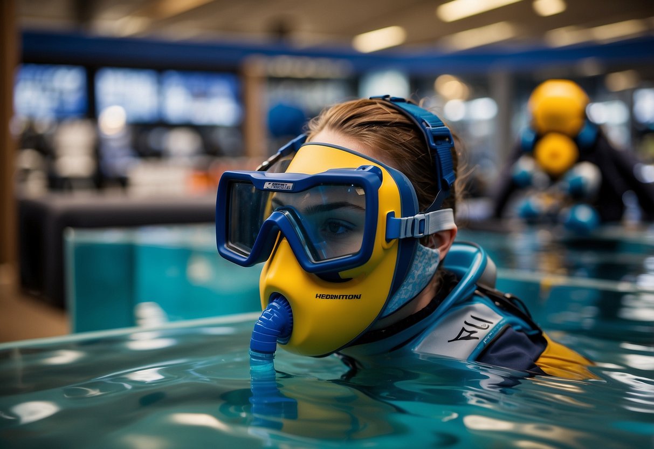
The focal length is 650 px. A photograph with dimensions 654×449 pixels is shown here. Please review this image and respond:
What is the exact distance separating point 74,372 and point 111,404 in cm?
25

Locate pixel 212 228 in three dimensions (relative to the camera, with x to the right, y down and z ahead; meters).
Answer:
(-0.62, 0.02, 3.52)

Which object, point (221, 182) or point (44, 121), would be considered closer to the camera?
point (221, 182)

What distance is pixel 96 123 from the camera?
10.4 m

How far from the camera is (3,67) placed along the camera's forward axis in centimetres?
543

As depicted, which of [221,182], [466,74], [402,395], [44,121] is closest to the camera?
[402,395]

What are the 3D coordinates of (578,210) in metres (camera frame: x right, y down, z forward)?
(1.28, -0.07, 3.29)

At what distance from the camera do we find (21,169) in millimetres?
9609

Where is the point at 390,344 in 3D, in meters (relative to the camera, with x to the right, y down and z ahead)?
(0.10, 0.20, 1.07)

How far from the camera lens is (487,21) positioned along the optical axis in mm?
10078

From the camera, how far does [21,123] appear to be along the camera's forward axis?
9.70m

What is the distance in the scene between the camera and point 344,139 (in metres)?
1.05

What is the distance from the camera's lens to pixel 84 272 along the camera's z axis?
2848 mm

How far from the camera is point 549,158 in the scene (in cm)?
360

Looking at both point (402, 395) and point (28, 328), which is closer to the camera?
point (402, 395)

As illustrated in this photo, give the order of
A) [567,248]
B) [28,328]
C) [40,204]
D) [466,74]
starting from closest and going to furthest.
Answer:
[567,248] → [28,328] → [40,204] → [466,74]

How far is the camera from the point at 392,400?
2.85ft

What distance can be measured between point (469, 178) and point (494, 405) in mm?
851

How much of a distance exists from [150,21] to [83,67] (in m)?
1.30

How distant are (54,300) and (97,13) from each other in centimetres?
643

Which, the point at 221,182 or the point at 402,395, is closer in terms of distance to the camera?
the point at 402,395

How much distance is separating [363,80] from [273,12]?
3.86 metres

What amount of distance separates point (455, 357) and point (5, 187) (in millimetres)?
5240
